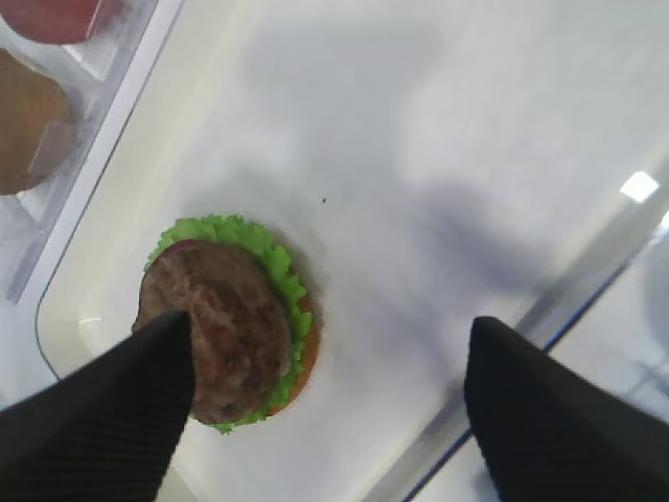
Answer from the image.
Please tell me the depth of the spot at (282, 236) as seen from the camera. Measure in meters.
0.278m.
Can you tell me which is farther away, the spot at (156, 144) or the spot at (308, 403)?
The spot at (156, 144).
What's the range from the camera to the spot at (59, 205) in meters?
0.375m.
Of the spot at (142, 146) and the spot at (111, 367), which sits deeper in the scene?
The spot at (142, 146).
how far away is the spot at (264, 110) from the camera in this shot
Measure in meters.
0.281m.
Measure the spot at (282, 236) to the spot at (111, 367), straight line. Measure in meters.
0.191m.
